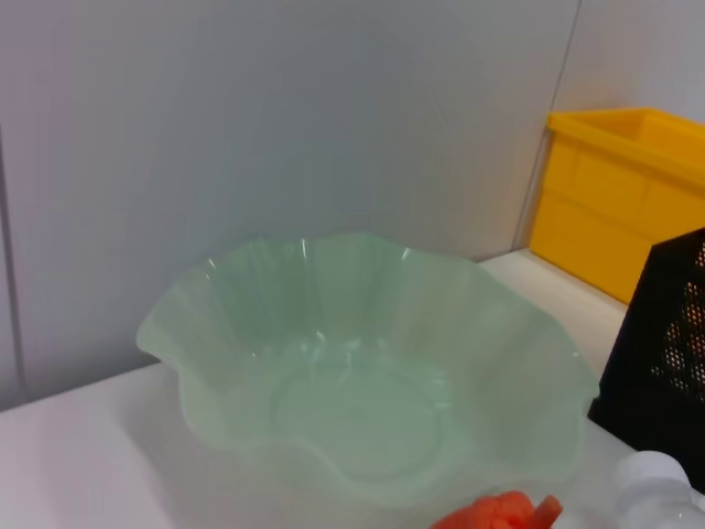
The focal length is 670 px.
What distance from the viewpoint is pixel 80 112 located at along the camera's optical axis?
30.6cm

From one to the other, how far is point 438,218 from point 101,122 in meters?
0.26

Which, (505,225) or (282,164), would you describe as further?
(505,225)

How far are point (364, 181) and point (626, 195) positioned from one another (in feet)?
0.66

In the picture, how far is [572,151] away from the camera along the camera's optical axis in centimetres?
51.4

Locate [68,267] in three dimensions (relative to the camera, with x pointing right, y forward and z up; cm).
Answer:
(-13.6, 33.4, 0.0)

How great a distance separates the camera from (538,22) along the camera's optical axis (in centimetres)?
47.0

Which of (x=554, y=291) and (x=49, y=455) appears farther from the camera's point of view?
(x=554, y=291)

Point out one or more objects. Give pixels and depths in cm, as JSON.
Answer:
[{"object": "plate", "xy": [220, 330], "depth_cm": 36.8}]

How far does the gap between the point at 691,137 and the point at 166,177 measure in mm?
442

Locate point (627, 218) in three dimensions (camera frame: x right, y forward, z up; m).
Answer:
(0.206, 0.495, 0.036)

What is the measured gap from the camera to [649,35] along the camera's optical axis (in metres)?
0.57

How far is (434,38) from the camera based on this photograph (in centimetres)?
41.5

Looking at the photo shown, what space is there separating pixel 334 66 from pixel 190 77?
8.7 centimetres

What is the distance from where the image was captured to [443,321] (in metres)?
0.41

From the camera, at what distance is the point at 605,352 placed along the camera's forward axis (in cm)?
45.1

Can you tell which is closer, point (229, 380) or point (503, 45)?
point (229, 380)

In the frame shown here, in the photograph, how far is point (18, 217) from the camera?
1.014 ft
